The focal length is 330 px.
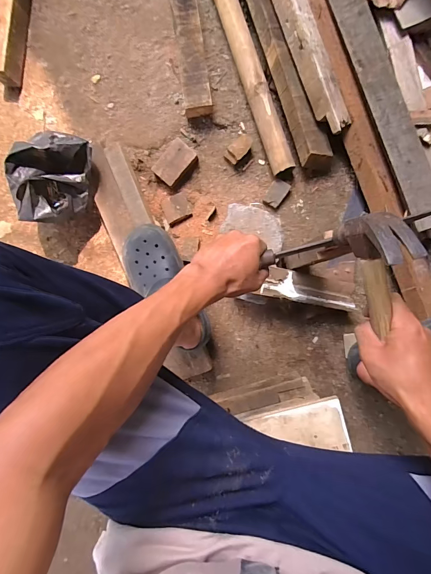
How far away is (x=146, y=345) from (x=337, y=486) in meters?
0.289

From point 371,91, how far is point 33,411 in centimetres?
78.5

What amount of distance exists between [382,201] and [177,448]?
2.013ft

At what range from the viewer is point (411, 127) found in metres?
0.647

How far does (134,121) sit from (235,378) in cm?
65.3

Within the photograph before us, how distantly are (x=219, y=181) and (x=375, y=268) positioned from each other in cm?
51.0

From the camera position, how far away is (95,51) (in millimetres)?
764

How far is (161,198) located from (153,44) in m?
0.348

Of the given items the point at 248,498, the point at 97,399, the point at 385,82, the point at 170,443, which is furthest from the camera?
the point at 385,82

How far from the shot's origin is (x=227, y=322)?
2.548ft

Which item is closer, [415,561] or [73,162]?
[415,561]

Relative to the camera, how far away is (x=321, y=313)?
0.736 m

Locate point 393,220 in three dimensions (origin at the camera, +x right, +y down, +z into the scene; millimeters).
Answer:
(175, -65, 322)

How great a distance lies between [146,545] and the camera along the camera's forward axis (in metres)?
0.339

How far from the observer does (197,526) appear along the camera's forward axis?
0.339m

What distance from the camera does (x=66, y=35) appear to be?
765 millimetres

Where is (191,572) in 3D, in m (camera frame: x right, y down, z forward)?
(-0.020, 0.239, 0.273)

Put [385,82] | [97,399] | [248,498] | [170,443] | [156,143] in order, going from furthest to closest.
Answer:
[156,143] → [385,82] → [248,498] → [170,443] → [97,399]

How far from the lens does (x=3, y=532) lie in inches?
6.78

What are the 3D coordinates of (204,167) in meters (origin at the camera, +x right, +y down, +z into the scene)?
(-0.026, -0.285, 0.784)

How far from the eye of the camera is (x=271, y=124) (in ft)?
2.295

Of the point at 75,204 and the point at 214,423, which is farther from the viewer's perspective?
the point at 75,204

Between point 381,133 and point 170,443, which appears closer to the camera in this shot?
point 170,443
